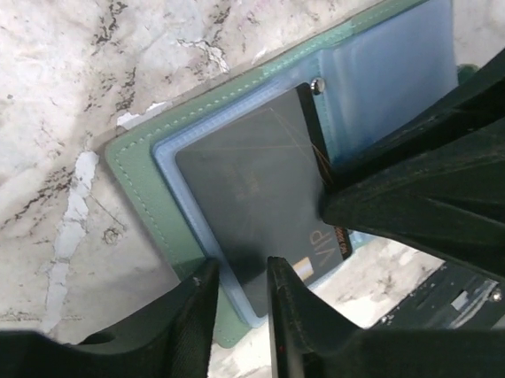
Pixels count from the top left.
the card holder at column 381, row 57 left-right offset from the gripper axis - Right 5.5 centimeters
the dark credit card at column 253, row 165 along-axis distance ahead of gripper - 2.2 centimeters
remaining TCP advance to the card holder at column 381, row 57 - 6.4 centimeters
the dark credit card sideways correction - Right 0.5 centimeters
